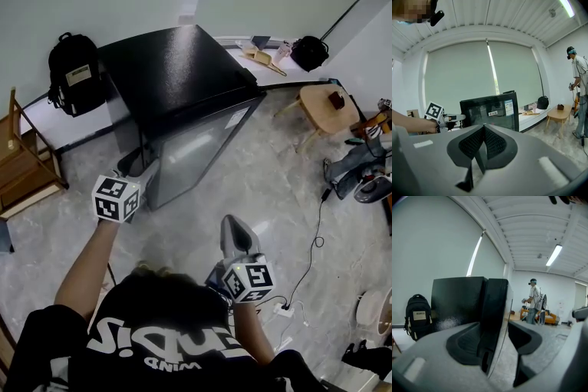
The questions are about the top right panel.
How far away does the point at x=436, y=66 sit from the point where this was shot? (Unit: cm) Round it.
Approximately 96 cm.
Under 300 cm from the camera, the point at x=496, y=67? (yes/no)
yes
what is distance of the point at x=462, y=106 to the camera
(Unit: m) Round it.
Around 0.30 m.
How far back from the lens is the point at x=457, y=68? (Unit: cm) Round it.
It's 108 cm away.
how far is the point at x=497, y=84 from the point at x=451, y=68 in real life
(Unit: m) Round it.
My estimate is 1.11 m.
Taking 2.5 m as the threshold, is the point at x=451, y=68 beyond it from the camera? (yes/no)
no
